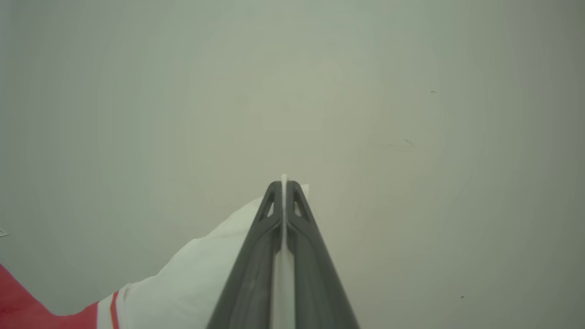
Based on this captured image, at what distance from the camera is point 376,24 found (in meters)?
0.34

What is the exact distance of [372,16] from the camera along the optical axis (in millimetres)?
346

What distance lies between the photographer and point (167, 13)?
0.36m
